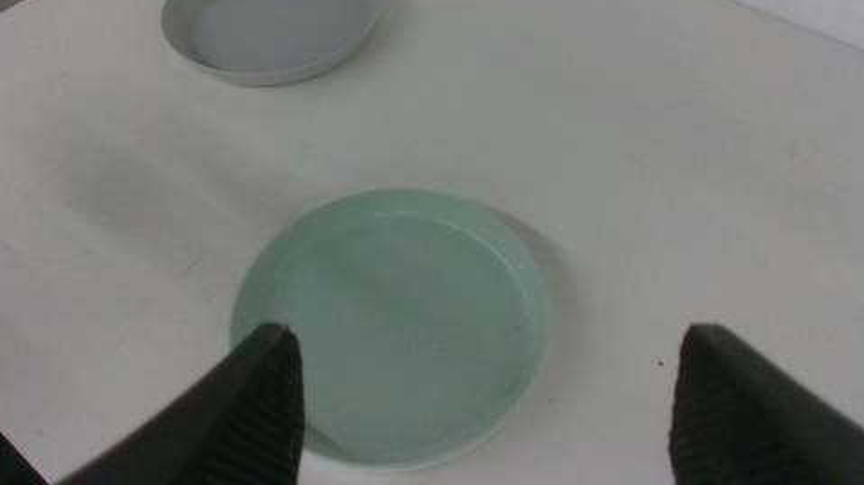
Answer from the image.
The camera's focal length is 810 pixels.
### Along the direction of approach, how far does the mint green bowl located at (401,283) lie ahead of the tips, in inches? Answer in JSON.
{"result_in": 13.9}

### How much left-right adjustment before the fingers are lined up with the mint green bowl located at (401,283), in inches? Answer in JSON. Positive means right.
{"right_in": -1.5}

